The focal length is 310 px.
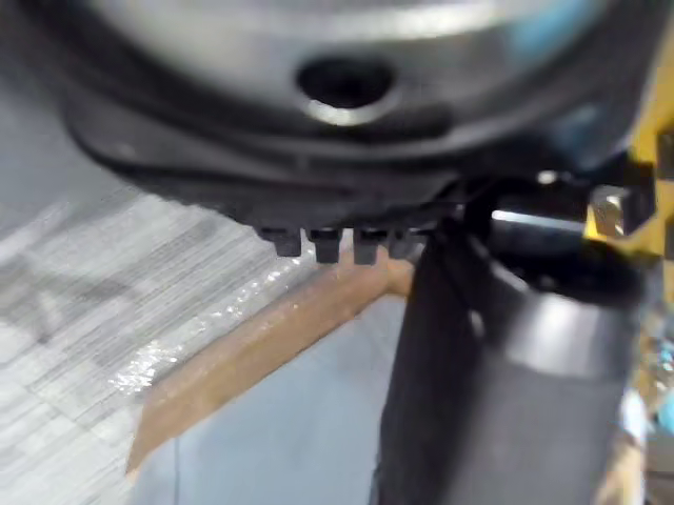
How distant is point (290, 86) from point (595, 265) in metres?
0.053

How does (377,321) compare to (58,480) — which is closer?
(377,321)

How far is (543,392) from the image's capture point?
0.047 meters

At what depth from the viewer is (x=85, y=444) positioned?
70.5cm

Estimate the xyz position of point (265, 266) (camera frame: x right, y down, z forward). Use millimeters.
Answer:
(-186, -7, 686)

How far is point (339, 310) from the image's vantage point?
50.6 centimetres

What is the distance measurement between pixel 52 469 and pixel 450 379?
1.046 meters

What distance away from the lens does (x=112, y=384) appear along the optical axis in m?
0.671

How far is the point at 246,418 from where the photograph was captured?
412 millimetres

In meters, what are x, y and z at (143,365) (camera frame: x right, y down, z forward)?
(-0.446, 0.206, 0.679)

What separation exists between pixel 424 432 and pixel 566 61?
2.49 inches

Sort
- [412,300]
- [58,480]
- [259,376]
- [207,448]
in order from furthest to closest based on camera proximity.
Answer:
[58,480]
[259,376]
[207,448]
[412,300]

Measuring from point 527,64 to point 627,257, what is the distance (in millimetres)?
37

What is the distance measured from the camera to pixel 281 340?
0.526 m

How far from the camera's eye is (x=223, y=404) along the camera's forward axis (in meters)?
0.461

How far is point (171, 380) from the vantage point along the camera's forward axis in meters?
0.604

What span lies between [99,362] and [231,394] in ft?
1.216

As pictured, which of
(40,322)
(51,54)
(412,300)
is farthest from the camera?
(40,322)

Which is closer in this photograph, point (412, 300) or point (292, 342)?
point (412, 300)

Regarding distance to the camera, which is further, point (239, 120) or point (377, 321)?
point (377, 321)

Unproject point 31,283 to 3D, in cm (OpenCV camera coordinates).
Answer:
(-55.3, 2.3, 53.8)

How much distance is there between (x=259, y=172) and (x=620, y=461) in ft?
1.102

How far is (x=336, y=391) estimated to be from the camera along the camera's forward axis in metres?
0.374
